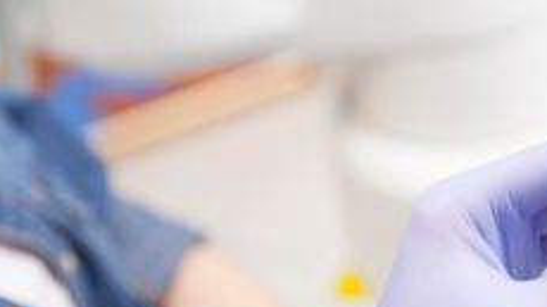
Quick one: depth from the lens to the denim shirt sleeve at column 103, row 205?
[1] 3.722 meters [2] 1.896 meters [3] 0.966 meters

[3]

